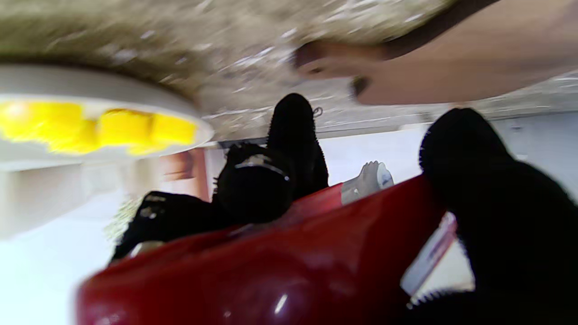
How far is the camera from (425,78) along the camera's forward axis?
0.841 feet

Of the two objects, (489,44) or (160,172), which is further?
(160,172)

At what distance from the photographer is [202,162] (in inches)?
23.69

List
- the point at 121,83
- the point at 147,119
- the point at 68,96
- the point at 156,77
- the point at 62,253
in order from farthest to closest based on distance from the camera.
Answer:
the point at 62,253 → the point at 147,119 → the point at 156,77 → the point at 121,83 → the point at 68,96

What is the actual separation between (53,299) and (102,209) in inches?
8.55

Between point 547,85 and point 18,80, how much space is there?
629 millimetres

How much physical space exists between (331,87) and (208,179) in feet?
1.360

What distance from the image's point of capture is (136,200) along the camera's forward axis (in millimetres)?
575

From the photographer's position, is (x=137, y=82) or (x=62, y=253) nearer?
(x=137, y=82)

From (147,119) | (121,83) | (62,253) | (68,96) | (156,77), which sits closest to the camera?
(68,96)

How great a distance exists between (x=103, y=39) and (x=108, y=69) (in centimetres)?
4.0

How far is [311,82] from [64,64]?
0.205m

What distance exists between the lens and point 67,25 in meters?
0.137

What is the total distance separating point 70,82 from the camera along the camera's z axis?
0.505ft

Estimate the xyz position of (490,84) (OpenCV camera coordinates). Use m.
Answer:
(0.264, -0.098, 0.308)

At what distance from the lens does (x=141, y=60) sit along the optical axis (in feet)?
0.592

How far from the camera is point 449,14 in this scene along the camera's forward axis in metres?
0.162

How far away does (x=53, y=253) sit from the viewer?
545mm

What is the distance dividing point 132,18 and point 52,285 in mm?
681

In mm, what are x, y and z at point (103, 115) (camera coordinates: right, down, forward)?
(-178, -46, 245)

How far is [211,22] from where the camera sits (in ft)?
0.492

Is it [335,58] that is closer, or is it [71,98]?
[71,98]

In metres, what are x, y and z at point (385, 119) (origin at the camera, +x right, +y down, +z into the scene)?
(0.214, -0.086, 0.505)
